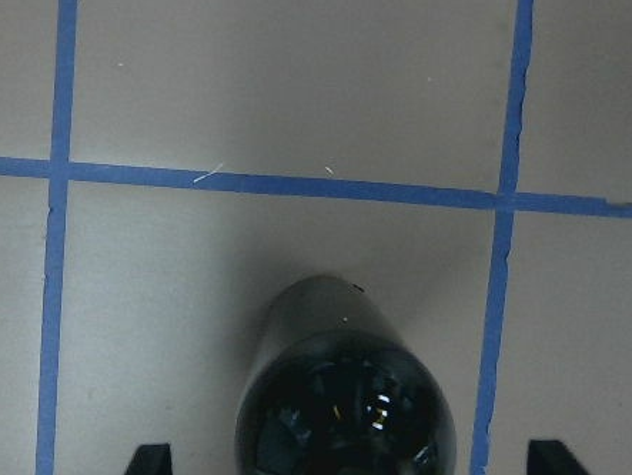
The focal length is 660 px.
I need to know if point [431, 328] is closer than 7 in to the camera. no
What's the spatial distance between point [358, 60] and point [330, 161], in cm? around 6 cm
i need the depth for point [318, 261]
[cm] around 36 cm
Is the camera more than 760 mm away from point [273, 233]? no
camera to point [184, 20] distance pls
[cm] around 35 cm
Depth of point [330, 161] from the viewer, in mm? around 356 mm
